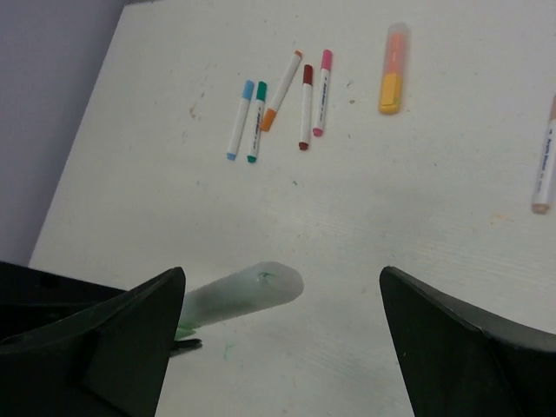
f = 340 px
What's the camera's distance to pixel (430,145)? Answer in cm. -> 37.9cm
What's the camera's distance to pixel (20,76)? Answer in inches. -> 24.5in
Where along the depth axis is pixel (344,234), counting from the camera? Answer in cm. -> 39.8cm
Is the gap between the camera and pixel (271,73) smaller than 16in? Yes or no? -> no
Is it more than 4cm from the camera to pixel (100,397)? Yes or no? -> yes
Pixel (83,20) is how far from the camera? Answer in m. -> 0.695m
